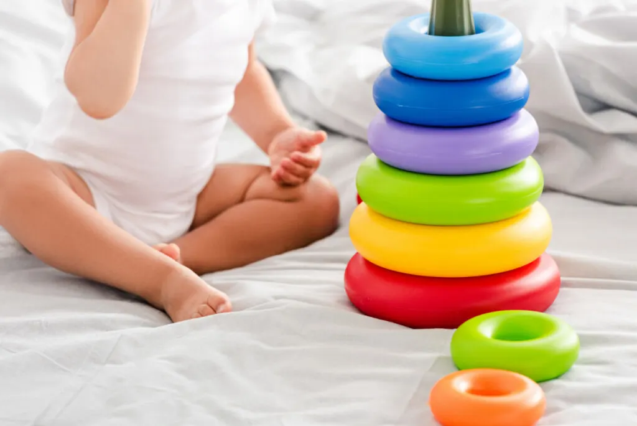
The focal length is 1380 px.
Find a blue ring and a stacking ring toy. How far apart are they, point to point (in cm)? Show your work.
Blue ring: pixel (450, 98), depth ≈ 123.7 cm
Stacking ring toy: pixel (448, 293), depth ≈ 125.9 cm
Offset across the image ≈ 17.6 cm
Depth offset = 125.9 − 123.7 = 2.2 cm
Distance = √(offset across the image² + depth offset²) = √(17.6² + 2.2²) = 17.7 cm
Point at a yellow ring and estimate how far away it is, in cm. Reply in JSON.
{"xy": [451, 244], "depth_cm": 125.2}
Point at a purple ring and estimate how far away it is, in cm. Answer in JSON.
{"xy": [454, 144], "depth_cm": 124.0}
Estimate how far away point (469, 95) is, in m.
1.24
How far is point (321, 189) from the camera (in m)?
1.54
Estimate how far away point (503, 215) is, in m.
1.26
